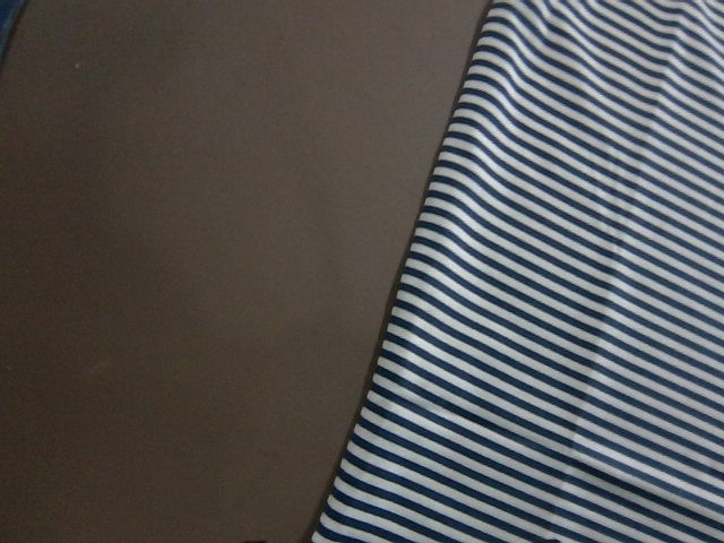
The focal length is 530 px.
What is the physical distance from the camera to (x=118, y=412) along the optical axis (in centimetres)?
17.8

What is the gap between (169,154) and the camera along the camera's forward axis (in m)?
0.19

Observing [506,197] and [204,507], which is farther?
[506,197]

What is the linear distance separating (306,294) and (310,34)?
100mm

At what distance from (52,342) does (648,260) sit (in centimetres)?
22.7

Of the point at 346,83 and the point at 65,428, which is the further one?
the point at 346,83

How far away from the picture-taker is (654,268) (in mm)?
216

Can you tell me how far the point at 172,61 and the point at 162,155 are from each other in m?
0.04

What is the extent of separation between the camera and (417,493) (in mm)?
189

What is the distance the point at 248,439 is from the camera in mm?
184

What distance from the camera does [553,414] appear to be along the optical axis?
20.3 centimetres

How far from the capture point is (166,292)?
184 mm

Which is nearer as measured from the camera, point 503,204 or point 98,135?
point 98,135

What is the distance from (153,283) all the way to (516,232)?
0.14 m

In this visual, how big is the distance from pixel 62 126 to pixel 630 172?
220mm

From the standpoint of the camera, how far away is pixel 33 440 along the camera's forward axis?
0.17 metres

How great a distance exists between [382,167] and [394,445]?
4.03 inches

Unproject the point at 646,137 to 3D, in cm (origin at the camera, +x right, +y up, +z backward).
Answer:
(12.0, 5.8, -22.2)

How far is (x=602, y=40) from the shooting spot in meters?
0.22

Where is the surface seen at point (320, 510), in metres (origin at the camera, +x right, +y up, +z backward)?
(-0.015, -0.083, -0.185)

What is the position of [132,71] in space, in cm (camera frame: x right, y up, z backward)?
(-8.3, 7.3, -19.0)
